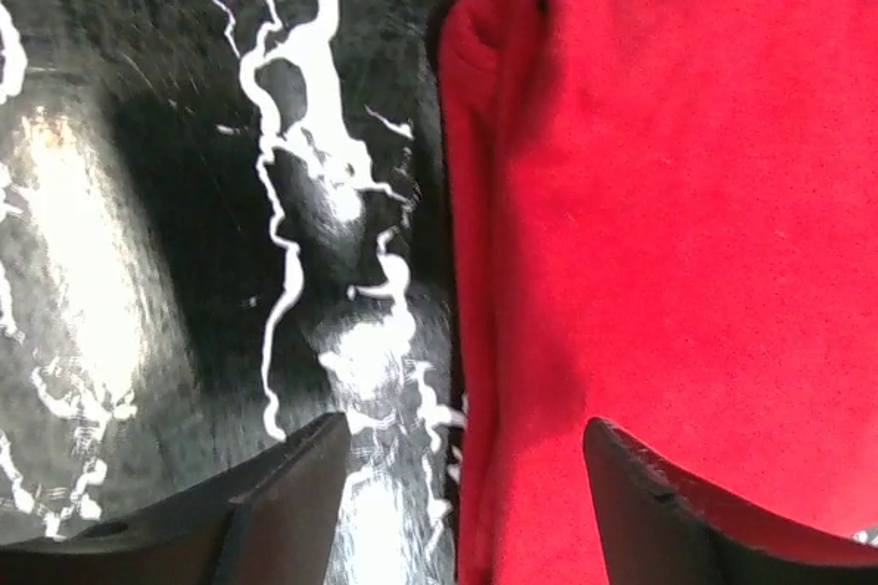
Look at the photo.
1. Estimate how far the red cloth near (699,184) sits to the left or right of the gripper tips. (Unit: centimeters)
6 right
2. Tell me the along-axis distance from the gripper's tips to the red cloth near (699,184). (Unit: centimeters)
4
